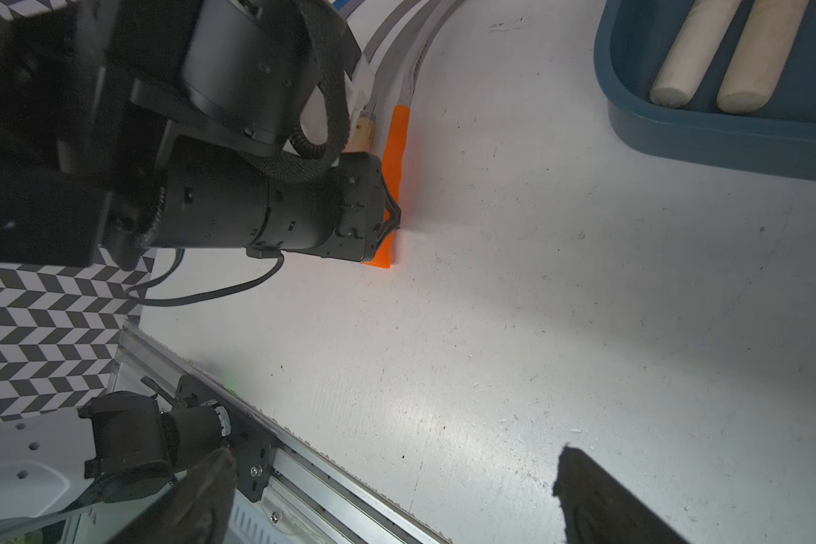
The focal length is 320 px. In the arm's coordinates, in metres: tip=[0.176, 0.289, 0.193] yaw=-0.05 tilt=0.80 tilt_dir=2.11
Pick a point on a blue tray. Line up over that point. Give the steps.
Blue tray: pixel (648, 7)
Spot straight below the gripper: (493, 383)
Offset right in the picture: about 0.121 m
Offset up in the picture: about 0.250 m
Picture right, in the arm's axes = (cos(yaw), sin(yaw)) = (cos(-0.05), sin(-0.05)) = (0.999, -0.050)
Picture up, in the arm's axes = (-sin(yaw), cos(yaw)) = (0.050, 0.999)
Move = offset right * picture right + offset up * picture up = 0.121 * (0.999, -0.050) + 0.250 * (0.050, 0.999) = (0.133, 0.244) m
Goal = tip + move = (0.176, 0.289) + (0.133, 0.244) = (0.309, 0.533) m
Length of the move = sqrt(0.133^2 + 0.244^2) = 0.278 m
Lined up already (within 0.02 m)? 0.278 >= 0.02, so no
